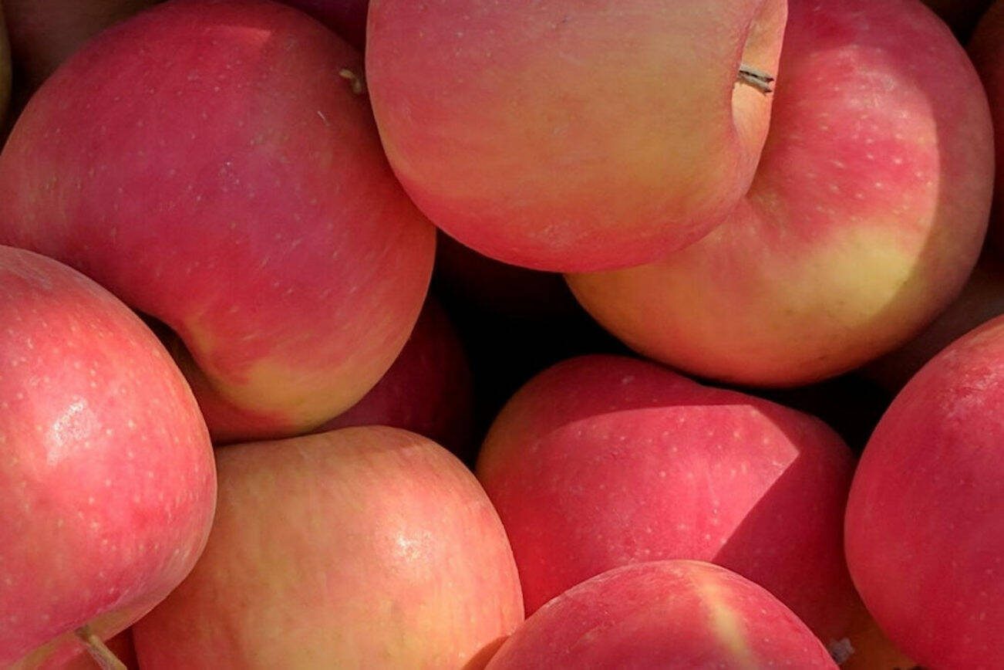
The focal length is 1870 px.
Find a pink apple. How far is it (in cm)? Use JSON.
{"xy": [670, 485], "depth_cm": 35.2}
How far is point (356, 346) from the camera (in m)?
0.340
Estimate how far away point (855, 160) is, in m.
0.353
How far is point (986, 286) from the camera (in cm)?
39.4
